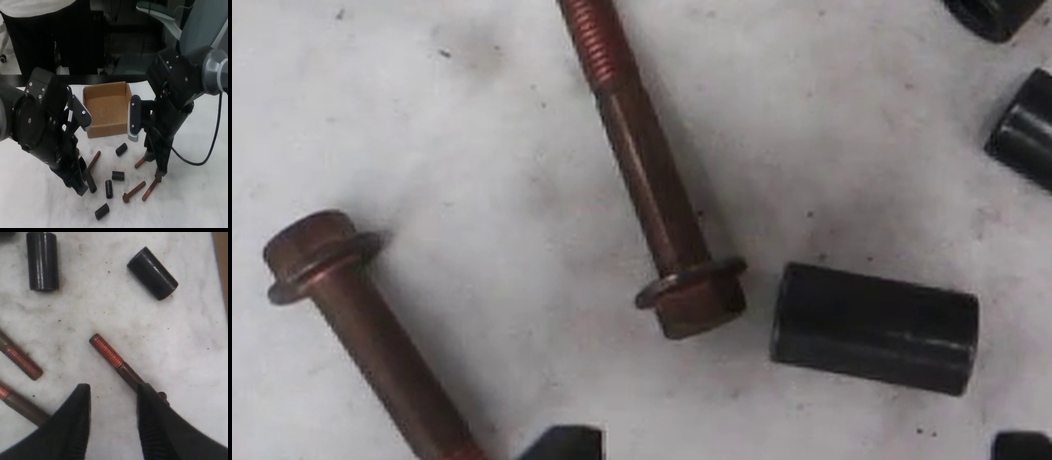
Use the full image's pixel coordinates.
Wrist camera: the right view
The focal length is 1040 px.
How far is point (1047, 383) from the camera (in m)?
0.186
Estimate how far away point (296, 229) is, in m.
0.178
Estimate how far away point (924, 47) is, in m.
0.195
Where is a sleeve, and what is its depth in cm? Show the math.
Location: (875, 328)
Edge pixels: (777, 310), (978, 348)
Size in pixels = sqrt((978 - 777)**2 + (348 - 310)**2) = 205 px
Real size ~ 3.4 cm
Depth = focal length * real size / size in pixels = 1040 * 3.4 / 205 = 17.2 cm
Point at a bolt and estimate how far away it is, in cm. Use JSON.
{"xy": [644, 143], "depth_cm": 18.3}
